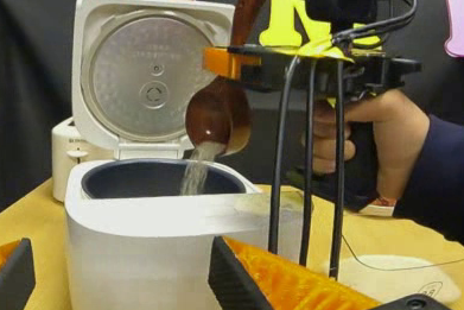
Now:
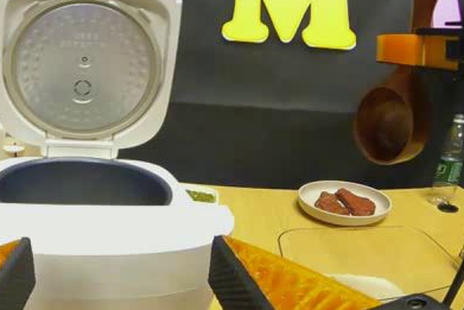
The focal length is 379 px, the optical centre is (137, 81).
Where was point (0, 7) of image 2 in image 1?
[80, 21]
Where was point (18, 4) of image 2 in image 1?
[96, 18]
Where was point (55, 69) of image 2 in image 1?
[128, 78]
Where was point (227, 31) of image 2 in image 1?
[263, 39]
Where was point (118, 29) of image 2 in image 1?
[187, 40]
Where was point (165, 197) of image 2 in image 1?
[237, 191]
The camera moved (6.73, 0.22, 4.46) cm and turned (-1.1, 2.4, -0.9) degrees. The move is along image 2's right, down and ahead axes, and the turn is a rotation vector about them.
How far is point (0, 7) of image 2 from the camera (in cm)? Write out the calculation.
Match in image 1: (80, 21)
Lens distortion: too large to triangulate
Depth ≈ 40.2 cm
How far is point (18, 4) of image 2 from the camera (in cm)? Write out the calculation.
Match in image 1: (96, 18)
Lens distortion: too large to triangulate
Depth ≈ 40.8 cm
